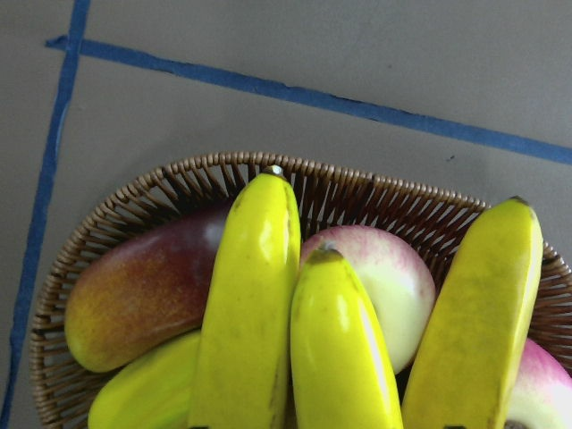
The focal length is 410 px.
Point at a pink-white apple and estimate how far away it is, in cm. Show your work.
Pixel: (394, 274)
Endpoints: (332, 227), (422, 332)
Size in pixels = sqrt((422 - 332)^2 + (332 - 227)^2) = 138 px
True size ≈ 6.4 cm
Distance = focal length * true size / size in pixels = 410 * 6.4 / 138 = 19.0 cm
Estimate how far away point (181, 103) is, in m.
0.26
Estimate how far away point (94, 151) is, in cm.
25.8
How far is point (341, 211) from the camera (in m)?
0.24
